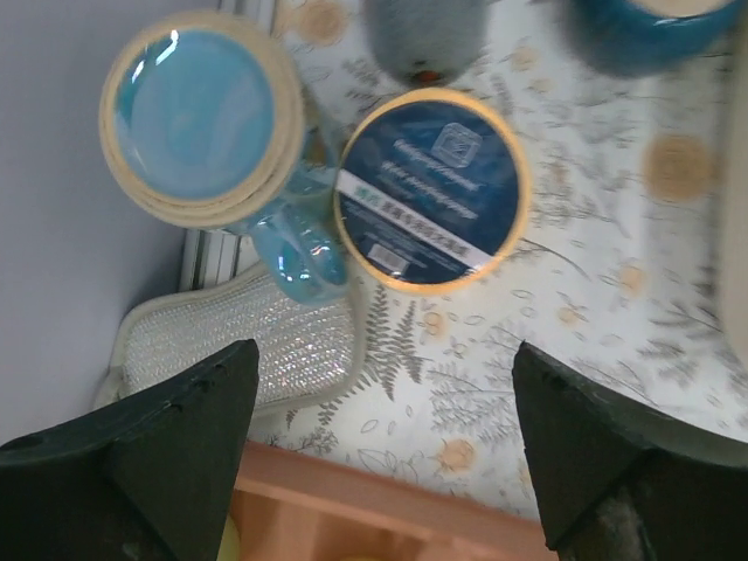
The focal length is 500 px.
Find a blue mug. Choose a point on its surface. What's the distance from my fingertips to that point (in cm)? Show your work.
Where the fingertips would meet: at (381, 349), depth ~ 14.9 cm
Blue mug: at (220, 143), depth ~ 19.0 cm
Ahead = object depth - fingertip depth = 19.0 - 14.9 = 4.1 cm
Right of the fingertips ~ -6.2 cm
Down from the fingertips ~ -7.3 cm
Total distance = sqrt(ahead**2 + right**2 + down**2) = sqrt(4.1**2 + (-6.2)**2 + (-7.3)**2) = 10.4 cm
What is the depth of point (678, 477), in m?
0.063
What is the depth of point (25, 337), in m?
0.224
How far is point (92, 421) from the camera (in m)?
0.084
